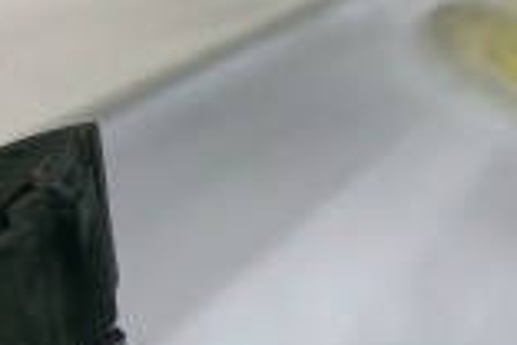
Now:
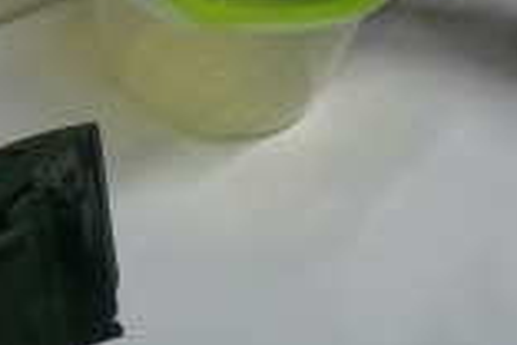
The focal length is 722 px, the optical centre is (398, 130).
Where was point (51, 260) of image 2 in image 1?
on the gripper
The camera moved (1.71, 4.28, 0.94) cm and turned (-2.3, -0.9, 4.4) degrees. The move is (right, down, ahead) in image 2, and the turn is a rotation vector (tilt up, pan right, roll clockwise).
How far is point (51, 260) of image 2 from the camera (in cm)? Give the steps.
In image 1: it moves with the camera, so can't triangulate
Depth ≈ 7.5 cm
